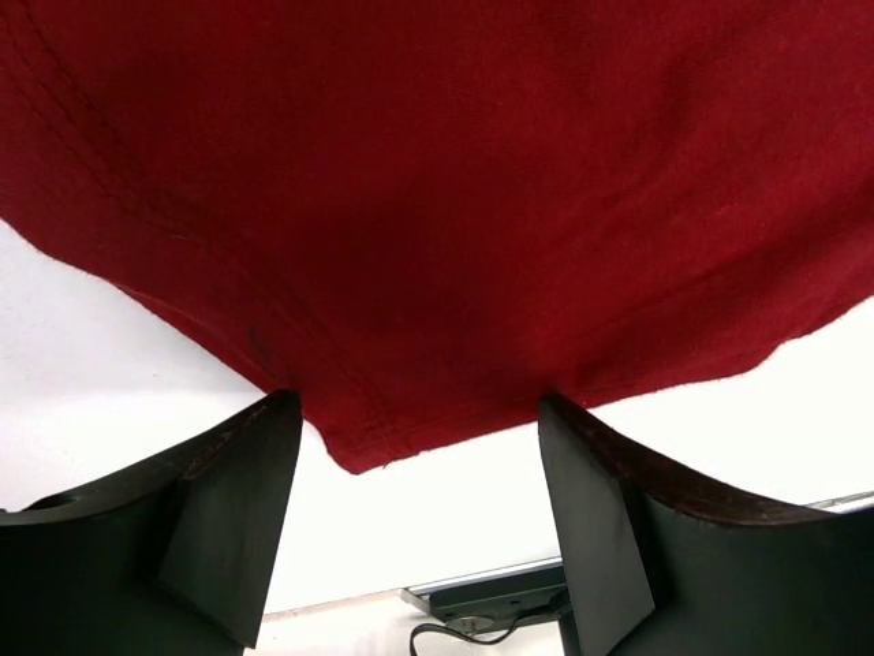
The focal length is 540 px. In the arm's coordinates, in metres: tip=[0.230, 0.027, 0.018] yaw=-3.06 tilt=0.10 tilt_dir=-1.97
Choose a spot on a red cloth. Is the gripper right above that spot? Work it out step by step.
Red cloth: at (426, 215)
Going straight down, the gripper lands at: (419, 388)
Offset right in the image ≈ 0.004 m
Offset up in the image ≈ 0.056 m
Image right, in the arm's axes = (cos(yaw), sin(yaw)) = (cos(-3.06), sin(-3.06)) = (-0.997, -0.082)
Image up, in the arm's axes = (-sin(yaw), cos(yaw)) = (0.082, -0.997)
Move = offset right · image right + offset up · image up = 0.004 · (-0.997, -0.082) + 0.056 · (0.082, -0.997) = (0.001, -0.056) m
Goal = tip + move = (0.230, 0.027) + (0.001, -0.056) = (0.231, -0.029) m
Length of the move = √(0.001² + (-0.056)²) = 0.056 m
Lined up (within 0.02 m)? 0.056 ≥ 0.02, so no
